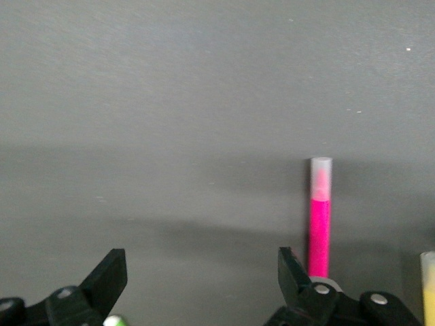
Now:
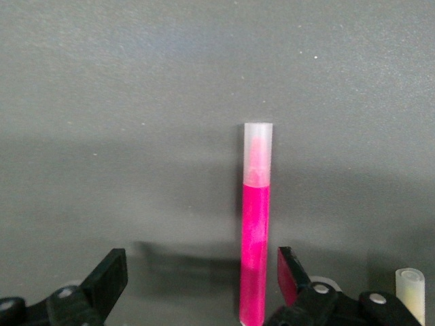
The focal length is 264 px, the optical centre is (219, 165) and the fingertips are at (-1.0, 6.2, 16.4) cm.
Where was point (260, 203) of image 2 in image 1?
[324, 211]
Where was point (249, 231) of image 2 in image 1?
[316, 230]
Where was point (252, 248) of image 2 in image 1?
[319, 242]
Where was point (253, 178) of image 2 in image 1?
[319, 195]
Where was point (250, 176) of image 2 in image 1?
[316, 193]
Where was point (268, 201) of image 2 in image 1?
[330, 209]
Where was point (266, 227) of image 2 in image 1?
[329, 227]
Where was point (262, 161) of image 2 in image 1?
[325, 184]
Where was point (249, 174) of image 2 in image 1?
[316, 192]
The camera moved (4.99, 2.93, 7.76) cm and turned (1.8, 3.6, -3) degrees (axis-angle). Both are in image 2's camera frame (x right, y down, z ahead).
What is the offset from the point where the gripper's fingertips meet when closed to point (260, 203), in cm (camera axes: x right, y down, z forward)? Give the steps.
Match in image 1: (324, 211)
Lens distortion: small
Corrected for the turn = (324, 211) rotated by (-1.8, -3.6, 3) degrees = (303, 223)
Parallax in x = 303 − 260 = 43 px
Pixels from centre = 303 − 219 = 84 px
Depth = (focal length × move right − pixels from centre × move ahead) ÷ parallax = (264 × 4.99 − 84 × 7.76) ÷ 43 = (1317.36 − 651.84) ÷ 43 = 665.52 ÷ 43 = 15.5 cm
Right of the camera = (x − centre x) × depth ÷ focal length = (260 − 219) × 15.5 ÷ 264 = 2.4 cm
Down from the camera = (y − centre y) × depth ÷ focal length = (203 − 165) × 15.5 ÷ 264 = 2.2 cm
Offset = (right, down, depth) − fingertips = (2.4, 2.2, 15.5) − (-1.0, 6.2, 16.4) = (3.4, -4.0, -0.9) cm
If I closed now, would that point be between the fingertips? no
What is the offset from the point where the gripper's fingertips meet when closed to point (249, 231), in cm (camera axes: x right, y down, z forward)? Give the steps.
Match in image 1: (316, 230)
Lens distortion: small
Corrected for the turn = (316, 230) rotated by (-1.8, -3.6, 3) degrees = (295, 242)
Parallax in x = 295 − 249 = 46 px
Pixels from centre = 295 − 219 = 76 px
Depth = (focal length × move right − pixels from centre × move ahead) ÷ parallax = (264 × 4.99 − 76 × 7.76) ÷ 46 = (1317.36 − 589.76) ÷ 46 = 727.6 ÷ 46 = 15.8 cm
Right of the camera = (x − centre x) × depth ÷ focal length = (249 − 219) × 15.8 ÷ 264 = 1.8 cm
Down from the camera = (y − centre y) × depth ÷ focal length = (231 − 165) × 15.8 ÷ 264 = 3.9 cm
Offset = (right, down, depth) − fingertips = (1.8, 3.9, 15.8) − (-1.0, 6.2, 16.4) = (2.8, -2.3, -0.6) cm
If I closed now, would that point be between the fingertips? no
